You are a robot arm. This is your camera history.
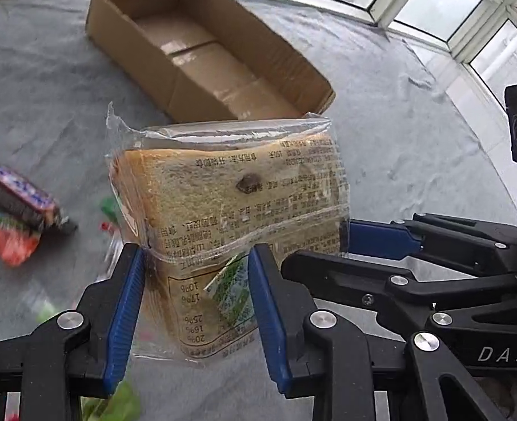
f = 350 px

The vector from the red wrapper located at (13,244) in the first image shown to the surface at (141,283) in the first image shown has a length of 13.4 cm.
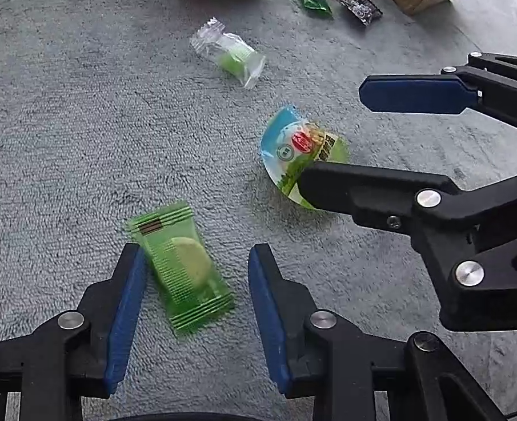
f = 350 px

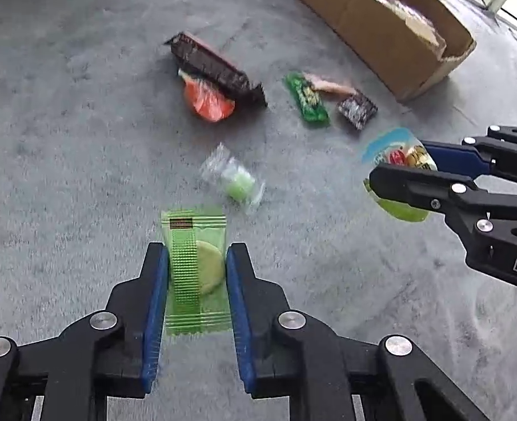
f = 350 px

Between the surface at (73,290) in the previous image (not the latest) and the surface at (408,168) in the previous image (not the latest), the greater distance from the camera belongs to the surface at (408,168) in the previous image (not the latest).
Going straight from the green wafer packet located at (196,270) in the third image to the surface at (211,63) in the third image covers 13.9 cm.
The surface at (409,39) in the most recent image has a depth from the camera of 25.8 cm.
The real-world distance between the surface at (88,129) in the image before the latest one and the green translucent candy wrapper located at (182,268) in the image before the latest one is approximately 6.8 cm.
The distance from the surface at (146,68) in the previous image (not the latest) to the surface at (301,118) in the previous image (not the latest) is 7.3 cm.
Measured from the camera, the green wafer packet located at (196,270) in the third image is 12.4 cm away.
